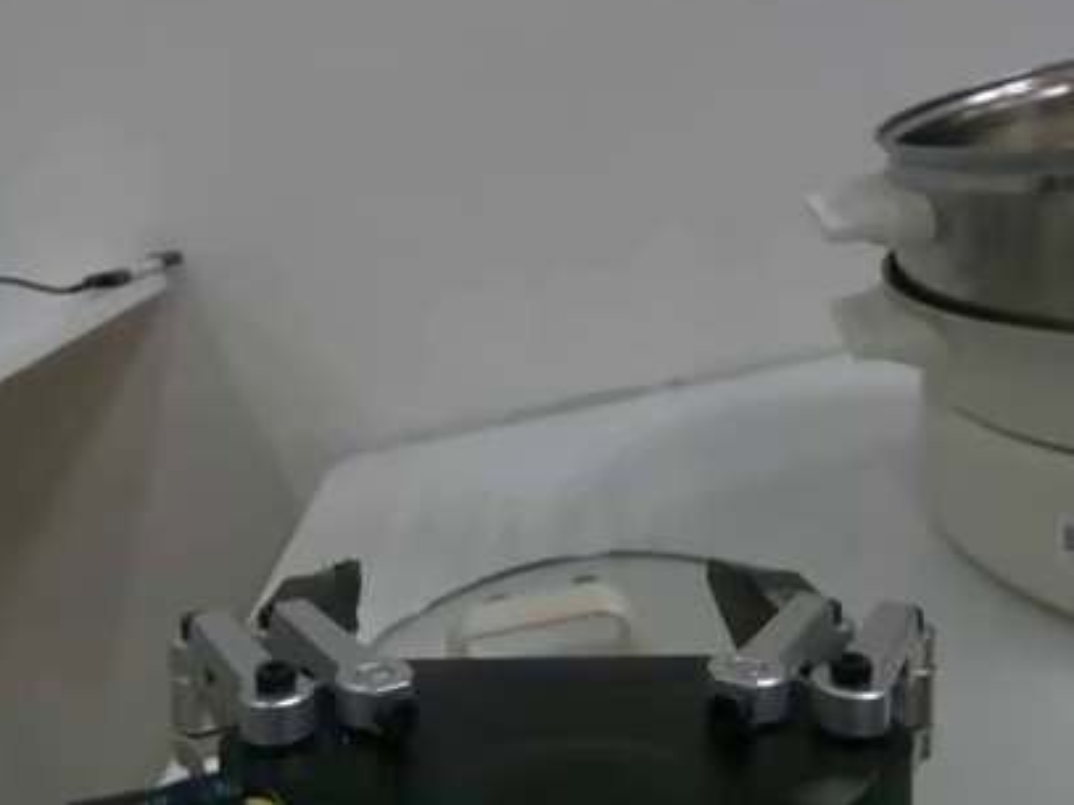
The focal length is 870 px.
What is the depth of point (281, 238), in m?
0.743
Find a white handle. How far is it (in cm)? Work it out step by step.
Location: (880, 215)
Edge pixels: (811, 211), (932, 211)
Apparent size = 932 - 811 = 121 px
Physical size ≈ 5.4 cm
Depth = focal length × physical size / apparent size = 870 × 5.4 / 121 = 38.8 cm
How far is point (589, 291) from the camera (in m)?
0.746
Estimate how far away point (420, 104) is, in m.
0.702
